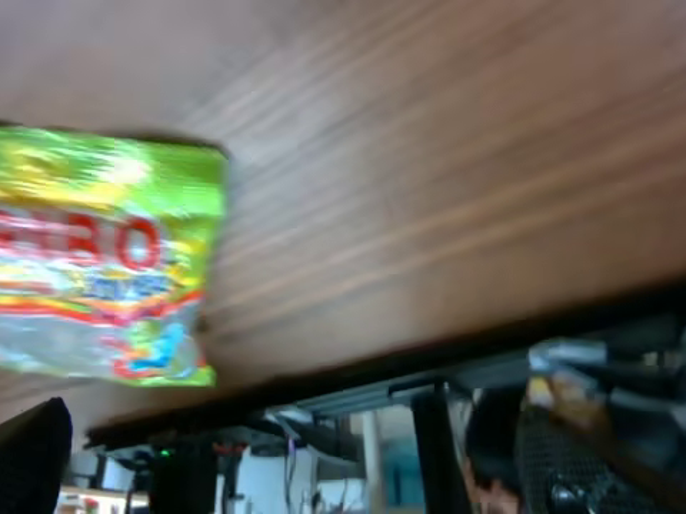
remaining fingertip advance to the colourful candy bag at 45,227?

8.4 cm

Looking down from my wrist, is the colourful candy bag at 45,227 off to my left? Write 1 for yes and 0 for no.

1

